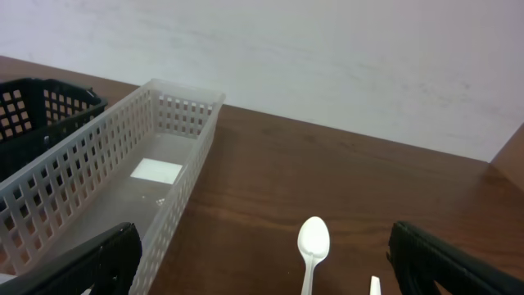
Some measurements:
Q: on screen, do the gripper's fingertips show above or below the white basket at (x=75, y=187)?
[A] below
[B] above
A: [A]
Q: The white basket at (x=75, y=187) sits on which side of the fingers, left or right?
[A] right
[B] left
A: [B]
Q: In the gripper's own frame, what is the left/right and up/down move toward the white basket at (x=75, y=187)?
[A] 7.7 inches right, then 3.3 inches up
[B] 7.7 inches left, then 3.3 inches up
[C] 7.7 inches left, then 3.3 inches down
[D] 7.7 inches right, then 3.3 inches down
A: [C]
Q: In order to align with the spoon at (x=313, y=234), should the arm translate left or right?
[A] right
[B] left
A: [A]
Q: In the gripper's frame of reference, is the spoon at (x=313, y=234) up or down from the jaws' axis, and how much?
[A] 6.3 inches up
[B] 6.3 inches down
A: [B]
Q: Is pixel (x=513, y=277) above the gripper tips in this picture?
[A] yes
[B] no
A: [B]
